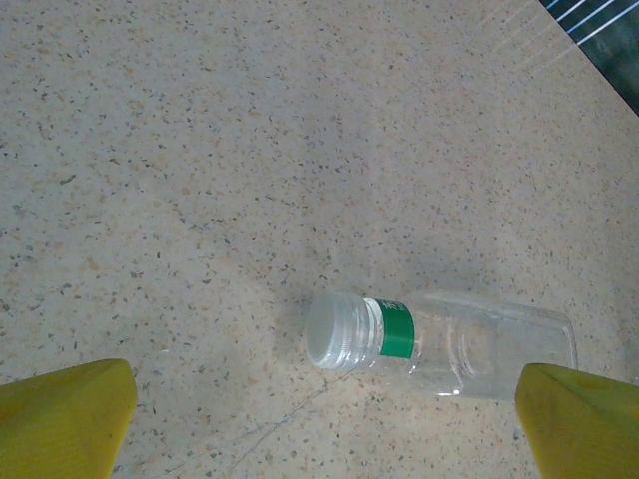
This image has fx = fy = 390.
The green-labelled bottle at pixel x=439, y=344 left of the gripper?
no

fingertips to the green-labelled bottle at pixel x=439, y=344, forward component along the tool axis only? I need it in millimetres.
90 mm

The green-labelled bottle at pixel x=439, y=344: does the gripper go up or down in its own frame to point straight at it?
down

